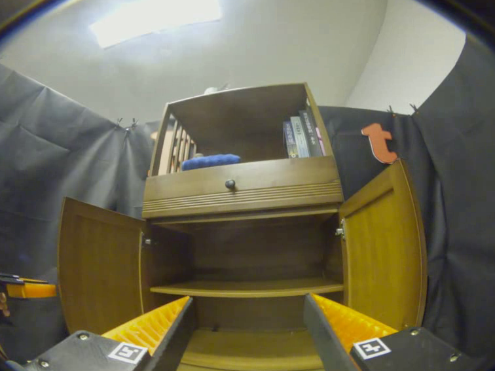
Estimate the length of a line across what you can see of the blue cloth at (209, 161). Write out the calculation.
Real span ~ 17.5 cm
Edge pixels: (181, 165), (239, 157)
Apparent span = sqrt((239 - 181)**2 + (165 - 157)**2) = 59 px
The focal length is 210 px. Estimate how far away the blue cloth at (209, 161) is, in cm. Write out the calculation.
Depth = focal length * real span / apparent span = 210 * 17.5 / 59 = 62.3 cm
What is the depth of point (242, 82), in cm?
181.8
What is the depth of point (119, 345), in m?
0.064
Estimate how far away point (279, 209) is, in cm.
49.9
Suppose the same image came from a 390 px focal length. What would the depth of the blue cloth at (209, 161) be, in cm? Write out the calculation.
Depth = focal length * real span / apparent span = 390 * 17.5 / 59 = 115.7 cm
